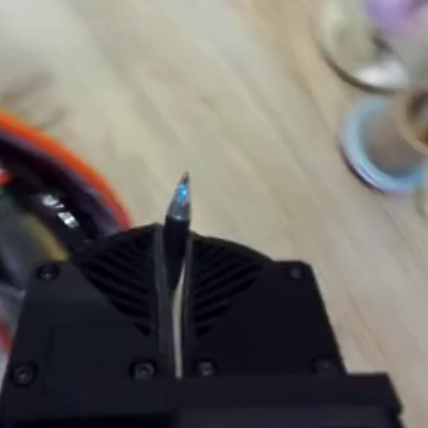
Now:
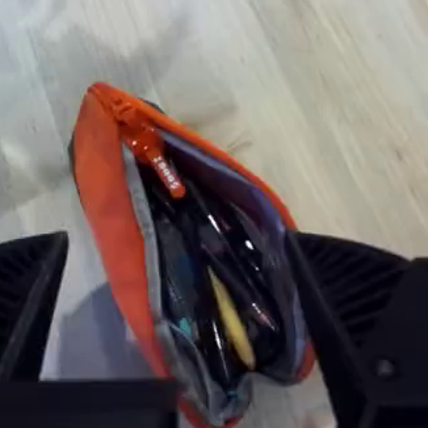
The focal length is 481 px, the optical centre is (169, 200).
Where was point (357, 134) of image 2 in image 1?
[170, 89]
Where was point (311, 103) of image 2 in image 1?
[123, 64]
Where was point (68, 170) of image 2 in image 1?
out of view
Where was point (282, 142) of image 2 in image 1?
[101, 105]
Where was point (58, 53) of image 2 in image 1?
out of view
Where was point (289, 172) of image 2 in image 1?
[112, 133]
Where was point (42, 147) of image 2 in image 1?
out of view
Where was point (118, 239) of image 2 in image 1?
out of view
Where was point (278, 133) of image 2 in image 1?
[96, 97]
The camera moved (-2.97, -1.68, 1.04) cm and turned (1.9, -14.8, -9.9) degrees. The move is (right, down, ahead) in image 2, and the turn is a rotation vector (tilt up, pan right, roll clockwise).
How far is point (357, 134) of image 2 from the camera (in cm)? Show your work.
Same point in image 1: (170, 89)
Lens distortion: small
Corrected for the turn = (170, 89) rotated by (-1.9, 14.8, 9.9) degrees = (315, 114)
Disparity in x = 315 - 357 = -42 px
Pixels from centre = 315 - 169 = 146 px
Depth = (focal length · move right - pixels from centre · move ahead) / disparity = (481 · (-2.97) - 146 · 1.04) / (-42) = (-1428.57 - 151.84) / (-42) = -1580.41 / (-42) = 37.6 cm
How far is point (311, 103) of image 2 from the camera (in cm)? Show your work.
Same point in image 1: (123, 64)
Lens distortion: small
Corrected for the turn = (123, 64) rotated by (-1.9, 14.8, 9.9) degrees = (270, 84)
Disparity in x = 270 - 311 = -41 px
Pixels from centre = 270 - 169 = 101 px
Depth = (focal length · move right - pixels from centre · move ahead) / disparity = (481 · (-2.97) - 101 · 1.04) / (-41) = (-1428.57 - 105.04) / (-41) = -1533.61 / (-41) = 37.4 cm
